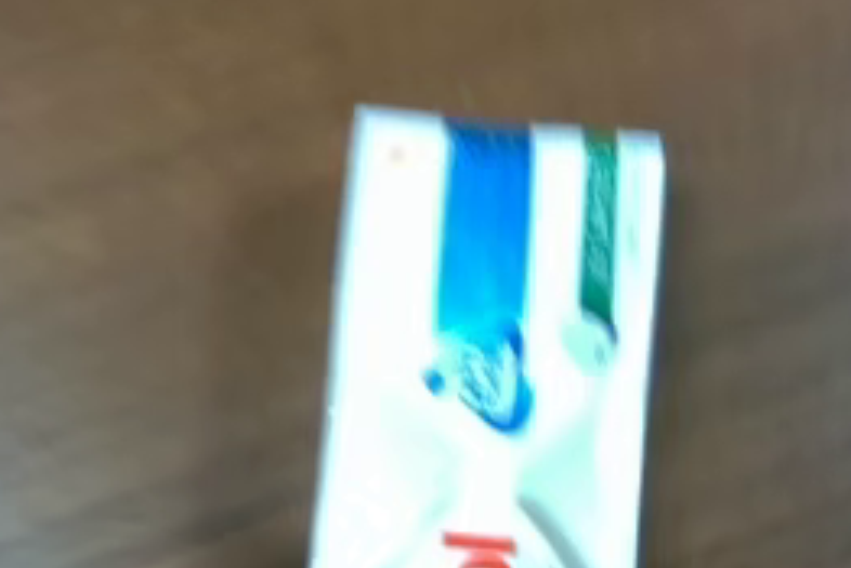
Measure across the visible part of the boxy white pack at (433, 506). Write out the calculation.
Actual span ≈ 5.0 cm
Edges: (319, 496), (635, 526)
Span in the image = √((635 − 319)² + (526 − 496)²) = 317 px
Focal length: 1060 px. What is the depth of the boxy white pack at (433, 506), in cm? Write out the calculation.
Distance from the camera = focal length × actual span / span in the image = 1060 × 5.0 / 317 = 16.7 cm
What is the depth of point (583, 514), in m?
0.164
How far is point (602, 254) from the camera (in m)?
0.171
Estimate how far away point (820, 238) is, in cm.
19.8
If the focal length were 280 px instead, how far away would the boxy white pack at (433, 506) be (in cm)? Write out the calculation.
Distance from the camera = focal length × actual span / span in the image = 280 × 5.0 / 317 = 4.4 cm
